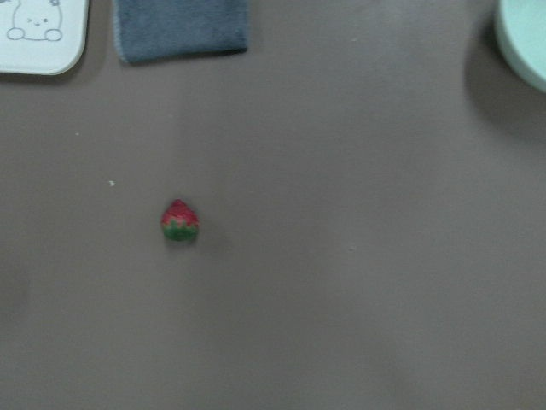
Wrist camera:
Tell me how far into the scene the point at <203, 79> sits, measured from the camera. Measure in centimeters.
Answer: Approx. 35.8 cm
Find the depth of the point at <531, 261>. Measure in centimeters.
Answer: Approx. 31.7 cm
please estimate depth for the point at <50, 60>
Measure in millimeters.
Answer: Approx. 373 mm
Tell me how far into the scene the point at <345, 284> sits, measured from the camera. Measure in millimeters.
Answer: Approx. 337 mm
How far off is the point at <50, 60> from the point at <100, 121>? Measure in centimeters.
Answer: Approx. 7.6 cm
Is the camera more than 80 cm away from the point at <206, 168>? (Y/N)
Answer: N
